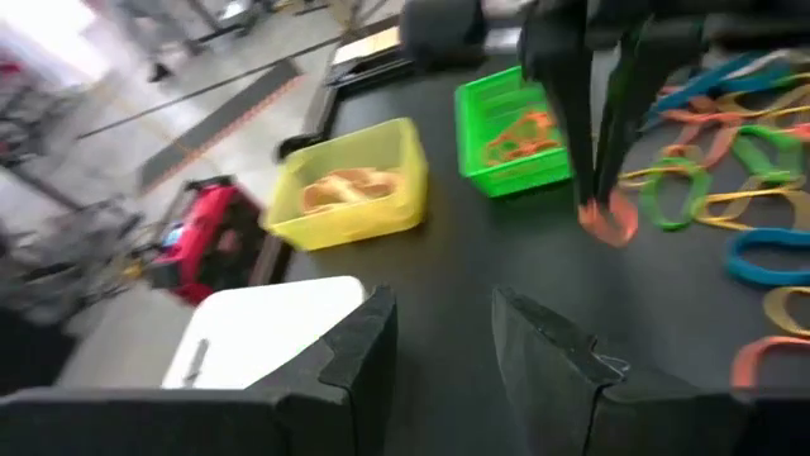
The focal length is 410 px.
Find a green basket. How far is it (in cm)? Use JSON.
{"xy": [494, 100], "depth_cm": 49.5}
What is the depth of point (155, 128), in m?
3.557
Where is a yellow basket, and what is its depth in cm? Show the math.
Position in the image: (384, 147)
Endpoints: (262, 217), (426, 166)
Size in the image = sqrt((426 - 262)^2 + (217 - 166)^2) = 172 px
Real size: about 20.7 cm
Depth = focal length * real size / size in the image = 410 * 20.7 / 172 = 49.3 cm
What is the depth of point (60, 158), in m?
3.651
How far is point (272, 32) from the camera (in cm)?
370.7
